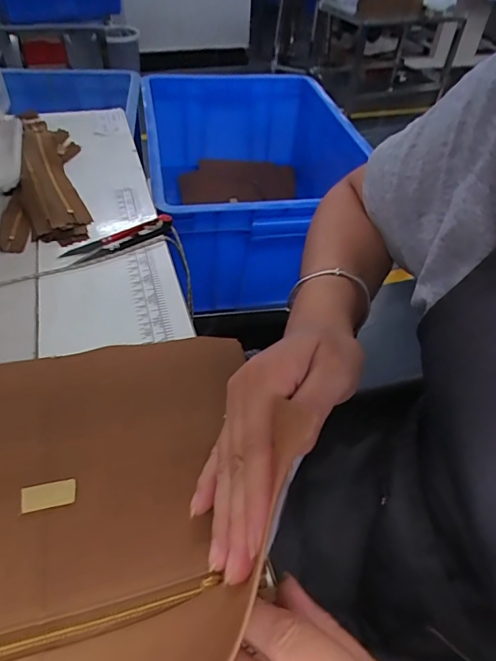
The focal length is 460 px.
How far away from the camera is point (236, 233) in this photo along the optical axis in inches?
24.70

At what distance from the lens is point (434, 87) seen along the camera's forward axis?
2.390 meters

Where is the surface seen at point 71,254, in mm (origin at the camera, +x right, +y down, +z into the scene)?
(-152, -66, 395)

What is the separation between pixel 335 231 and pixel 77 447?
25.4 cm

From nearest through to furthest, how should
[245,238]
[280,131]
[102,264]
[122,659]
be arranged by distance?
1. [122,659]
2. [102,264]
3. [245,238]
4. [280,131]

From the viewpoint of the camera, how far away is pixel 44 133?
52.5 centimetres

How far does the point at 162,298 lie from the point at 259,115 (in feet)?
2.435

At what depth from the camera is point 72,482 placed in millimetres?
253

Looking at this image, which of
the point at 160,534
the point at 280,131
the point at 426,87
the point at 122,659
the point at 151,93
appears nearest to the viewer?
the point at 122,659

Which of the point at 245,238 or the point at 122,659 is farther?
the point at 245,238

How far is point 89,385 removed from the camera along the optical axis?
0.994 ft

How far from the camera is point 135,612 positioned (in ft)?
0.693

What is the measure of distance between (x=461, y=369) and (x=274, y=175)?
84.3 centimetres

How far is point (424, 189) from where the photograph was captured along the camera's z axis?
33.5 centimetres

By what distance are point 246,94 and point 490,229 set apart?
0.825m

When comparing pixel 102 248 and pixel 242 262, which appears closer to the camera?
pixel 102 248

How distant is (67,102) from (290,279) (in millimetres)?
706

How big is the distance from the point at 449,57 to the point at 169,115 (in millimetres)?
1965

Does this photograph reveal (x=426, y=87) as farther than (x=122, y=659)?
Yes

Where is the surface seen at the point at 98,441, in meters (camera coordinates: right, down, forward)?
(-0.090, 0.066, 0.273)

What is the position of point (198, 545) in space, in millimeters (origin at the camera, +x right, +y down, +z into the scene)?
(-25, 110, 234)

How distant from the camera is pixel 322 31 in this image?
97.53 inches

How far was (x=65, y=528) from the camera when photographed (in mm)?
238
